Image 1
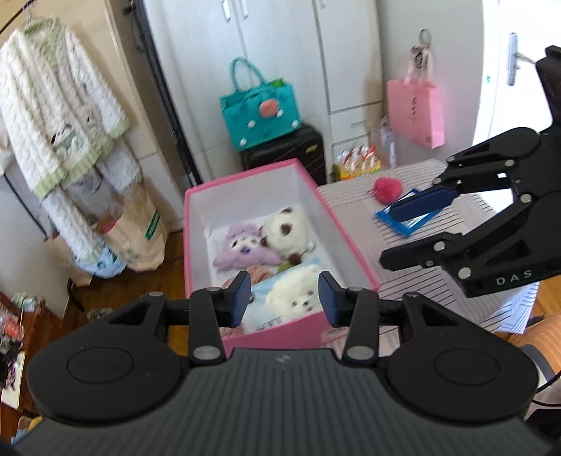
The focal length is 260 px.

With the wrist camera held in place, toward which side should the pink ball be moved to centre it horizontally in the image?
Left

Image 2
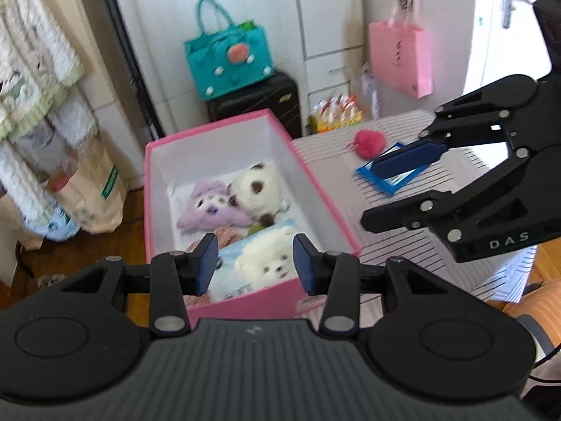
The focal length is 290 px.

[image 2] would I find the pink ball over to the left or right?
Right

